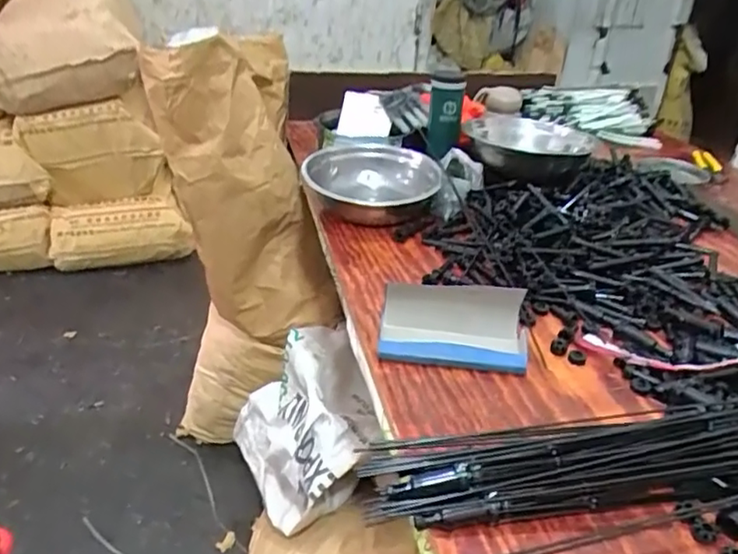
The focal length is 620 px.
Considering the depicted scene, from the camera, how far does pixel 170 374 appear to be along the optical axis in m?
1.99

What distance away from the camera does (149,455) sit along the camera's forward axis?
5.272 feet

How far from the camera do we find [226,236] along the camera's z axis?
127.6cm

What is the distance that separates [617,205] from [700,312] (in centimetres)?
24.2

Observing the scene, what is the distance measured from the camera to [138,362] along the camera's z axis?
80.98 inches

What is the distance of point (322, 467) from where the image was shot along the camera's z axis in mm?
942

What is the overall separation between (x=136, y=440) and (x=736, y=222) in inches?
58.40

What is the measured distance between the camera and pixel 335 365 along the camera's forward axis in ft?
3.73

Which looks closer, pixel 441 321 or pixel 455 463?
pixel 455 463

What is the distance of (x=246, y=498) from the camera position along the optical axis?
1.52m

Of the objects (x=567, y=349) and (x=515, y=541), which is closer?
(x=515, y=541)

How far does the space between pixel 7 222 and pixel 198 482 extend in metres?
1.41

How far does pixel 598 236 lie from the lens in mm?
874

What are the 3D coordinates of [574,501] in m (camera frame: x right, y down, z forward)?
(0.169, 0.185, 0.509)

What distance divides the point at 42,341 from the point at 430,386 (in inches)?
71.99

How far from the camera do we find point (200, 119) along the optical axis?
118.5 cm

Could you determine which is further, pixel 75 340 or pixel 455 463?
pixel 75 340

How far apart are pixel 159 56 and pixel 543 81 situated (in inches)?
34.08

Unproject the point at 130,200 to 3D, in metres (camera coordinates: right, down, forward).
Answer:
(-0.980, -0.315, 2.533)

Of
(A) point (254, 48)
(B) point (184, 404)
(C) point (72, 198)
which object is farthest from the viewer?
(C) point (72, 198)

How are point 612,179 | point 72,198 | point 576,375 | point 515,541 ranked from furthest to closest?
point 72,198 → point 612,179 → point 576,375 → point 515,541

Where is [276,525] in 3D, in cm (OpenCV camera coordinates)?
(-16.4, 44.2, 109.5)

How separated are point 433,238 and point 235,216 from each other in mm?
490
